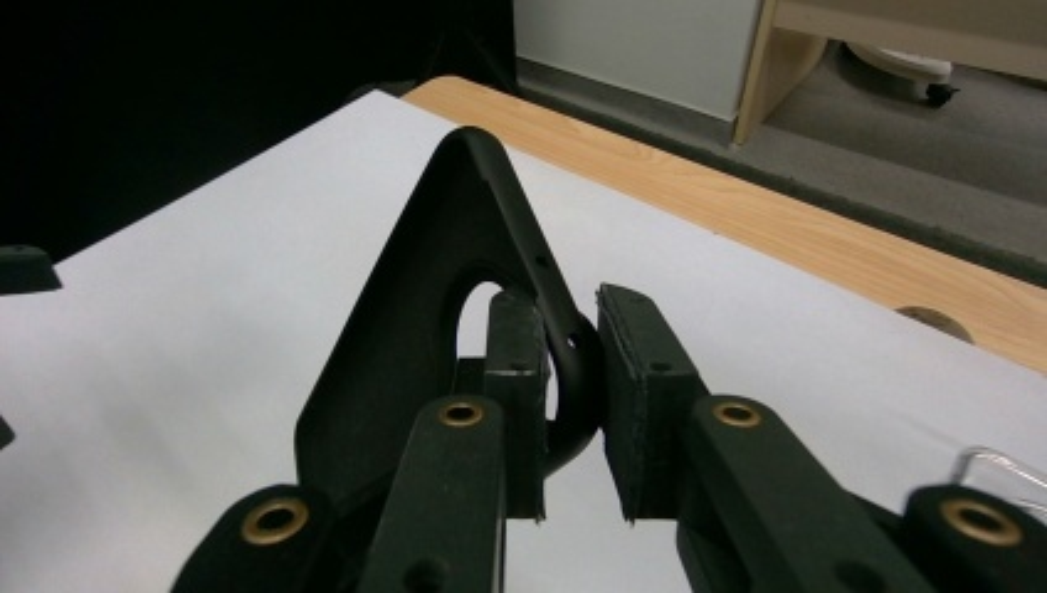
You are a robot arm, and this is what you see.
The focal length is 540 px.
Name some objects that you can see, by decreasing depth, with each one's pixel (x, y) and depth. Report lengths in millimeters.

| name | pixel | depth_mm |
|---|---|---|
| white office chair base | [934, 72] | 1483 |
| clear plastic object | [988, 470] | 266 |

